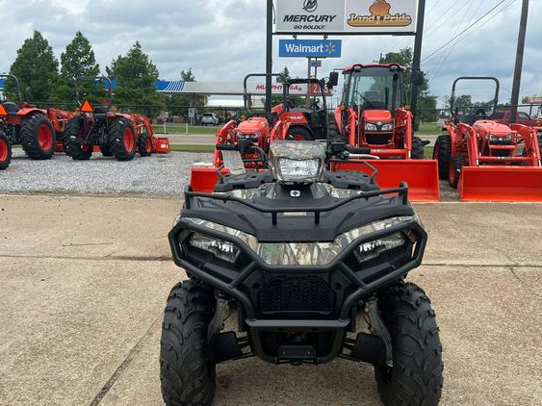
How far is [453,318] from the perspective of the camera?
3.52 m

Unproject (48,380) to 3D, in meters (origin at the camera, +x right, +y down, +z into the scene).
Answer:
(-1.35, 1.08, 2.73)

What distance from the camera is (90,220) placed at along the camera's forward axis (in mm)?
6484

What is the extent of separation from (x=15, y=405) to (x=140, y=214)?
4.57 metres

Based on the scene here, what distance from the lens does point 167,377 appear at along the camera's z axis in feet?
7.25

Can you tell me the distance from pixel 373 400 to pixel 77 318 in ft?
7.60

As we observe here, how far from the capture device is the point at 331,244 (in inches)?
82.4

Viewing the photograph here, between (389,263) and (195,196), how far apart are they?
1035 millimetres

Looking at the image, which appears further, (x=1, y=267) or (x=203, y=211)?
(x=1, y=267)

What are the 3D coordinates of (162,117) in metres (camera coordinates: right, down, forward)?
(-8.85, -6.93, 36.58)

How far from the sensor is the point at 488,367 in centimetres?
285

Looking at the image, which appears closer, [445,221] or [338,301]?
[338,301]

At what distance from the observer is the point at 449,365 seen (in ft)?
9.43

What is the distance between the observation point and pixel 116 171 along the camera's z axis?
444 inches

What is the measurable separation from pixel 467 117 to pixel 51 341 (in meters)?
10.4

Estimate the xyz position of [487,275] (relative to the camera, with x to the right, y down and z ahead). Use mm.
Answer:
(2134, 716, 4404)

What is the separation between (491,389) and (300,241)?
1569mm

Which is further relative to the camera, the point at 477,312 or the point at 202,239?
the point at 477,312

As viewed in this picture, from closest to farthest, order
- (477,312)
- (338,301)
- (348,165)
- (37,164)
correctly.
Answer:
(338,301) < (477,312) < (348,165) < (37,164)

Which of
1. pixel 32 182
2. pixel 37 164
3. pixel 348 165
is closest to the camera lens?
pixel 348 165

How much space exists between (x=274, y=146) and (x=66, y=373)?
1.90 m

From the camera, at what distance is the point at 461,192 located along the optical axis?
27.2 feet

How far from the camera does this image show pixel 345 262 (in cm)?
207
